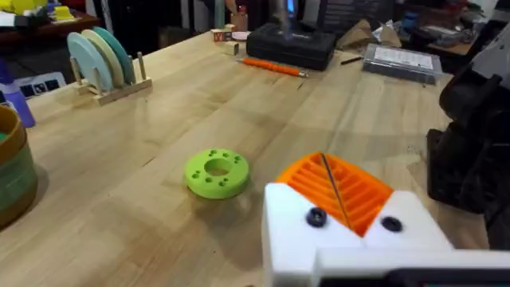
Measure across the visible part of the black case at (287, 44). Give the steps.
Actual size ~ 23.6 cm
Edge pixels: (248, 38), (332, 53)
Apparent size = sqrt((332 - 248)**2 + (53 - 38)**2) = 85 px
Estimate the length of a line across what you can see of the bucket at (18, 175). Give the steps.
Actual size ~ 11.3 cm
Edge pixels: (18, 117), (18, 216)
Apparent size = 216 - 117 = 99 px
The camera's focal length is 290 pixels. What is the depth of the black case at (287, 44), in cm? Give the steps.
Distance = focal length * actual size / apparent size = 290 * 23.6 / 85 = 80.5 cm
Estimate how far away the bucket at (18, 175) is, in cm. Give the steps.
Distance = focal length * actual size / apparent size = 290 * 11.3 / 99 = 33.1 cm
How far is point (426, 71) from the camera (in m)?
0.753
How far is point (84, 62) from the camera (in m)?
0.543
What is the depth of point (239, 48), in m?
0.893
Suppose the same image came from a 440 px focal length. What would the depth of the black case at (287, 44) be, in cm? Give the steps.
Distance = focal length * actual size / apparent size = 440 * 23.6 / 85 = 122.2 cm
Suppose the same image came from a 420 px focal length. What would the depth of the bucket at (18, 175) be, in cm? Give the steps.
Distance = focal length * actual size / apparent size = 420 * 11.3 / 99 = 47.9 cm
